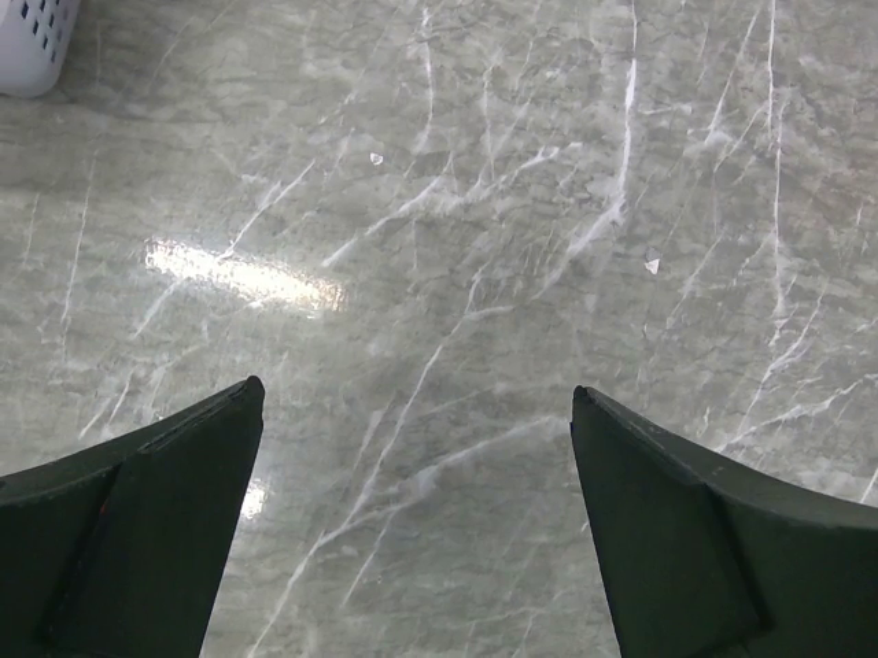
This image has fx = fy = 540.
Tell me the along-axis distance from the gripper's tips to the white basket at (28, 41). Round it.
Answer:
Looks like 15 centimeters.
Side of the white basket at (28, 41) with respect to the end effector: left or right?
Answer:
Left, that's it.
